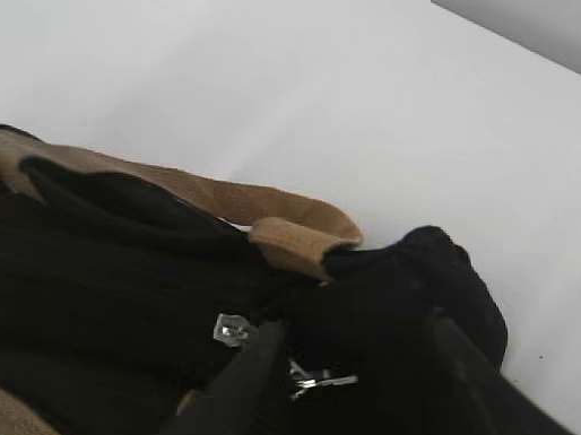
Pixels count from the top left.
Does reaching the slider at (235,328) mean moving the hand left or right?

left

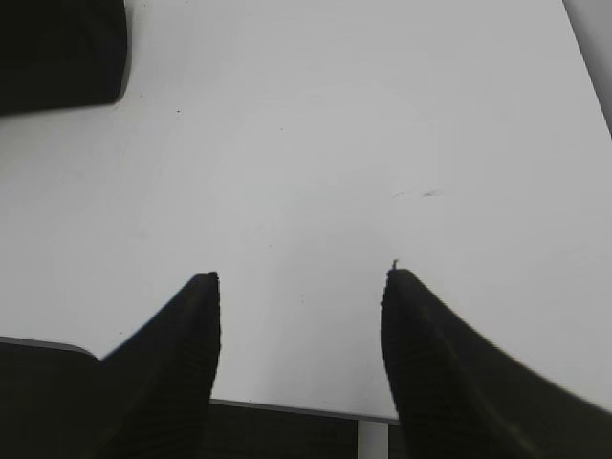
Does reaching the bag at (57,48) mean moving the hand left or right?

left

